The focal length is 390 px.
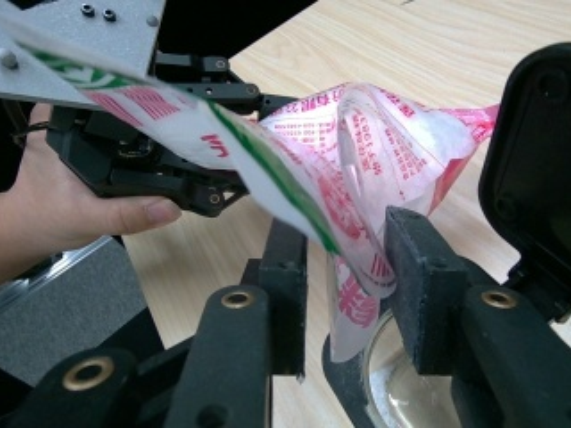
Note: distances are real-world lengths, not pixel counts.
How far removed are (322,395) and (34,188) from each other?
0.200 metres

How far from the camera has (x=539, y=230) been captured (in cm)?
12.4

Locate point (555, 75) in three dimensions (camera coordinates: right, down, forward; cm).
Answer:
(6.9, -3.5, 9.4)

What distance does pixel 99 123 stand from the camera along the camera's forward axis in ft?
0.574

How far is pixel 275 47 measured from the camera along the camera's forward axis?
0.454m

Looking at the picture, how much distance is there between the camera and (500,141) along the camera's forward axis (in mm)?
120

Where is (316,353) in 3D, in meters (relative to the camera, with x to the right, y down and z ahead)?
(0.020, 0.087, 0.238)

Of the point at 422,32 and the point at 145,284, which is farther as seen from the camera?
the point at 422,32

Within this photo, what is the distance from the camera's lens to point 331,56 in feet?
1.345

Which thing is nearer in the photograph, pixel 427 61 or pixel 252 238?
pixel 252 238

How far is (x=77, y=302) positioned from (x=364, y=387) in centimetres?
121.6

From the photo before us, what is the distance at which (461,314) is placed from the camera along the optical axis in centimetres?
7.2

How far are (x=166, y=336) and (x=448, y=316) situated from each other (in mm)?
248

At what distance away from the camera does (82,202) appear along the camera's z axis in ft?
0.678

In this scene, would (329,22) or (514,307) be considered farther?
(329,22)

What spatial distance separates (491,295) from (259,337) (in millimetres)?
44

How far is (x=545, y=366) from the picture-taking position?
0.053m

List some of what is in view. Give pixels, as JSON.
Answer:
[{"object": "clear round container", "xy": [400, 393]}]
